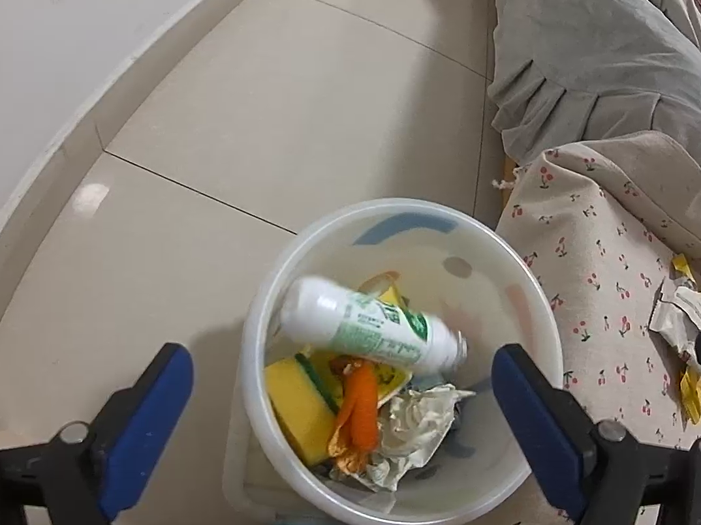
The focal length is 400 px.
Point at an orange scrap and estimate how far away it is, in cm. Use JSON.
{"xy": [361, 409], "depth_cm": 19.5}
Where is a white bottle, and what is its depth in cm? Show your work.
Position in the image: (371, 330)
Edge pixels: (364, 358), (383, 302)
Span in pixels = √((383 − 364)² + (358 − 302)²) = 59 px
Physical span ≈ 3.1 cm
Distance = focal length × physical span ÷ span in pixels = 400 × 3.1 ÷ 59 = 21.0 cm
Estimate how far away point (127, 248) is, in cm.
47.4
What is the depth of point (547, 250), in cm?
28.4
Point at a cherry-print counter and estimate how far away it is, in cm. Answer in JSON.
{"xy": [606, 301], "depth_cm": 24.0}
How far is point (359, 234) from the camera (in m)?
0.244
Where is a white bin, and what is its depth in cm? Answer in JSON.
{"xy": [533, 292], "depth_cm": 23.2}
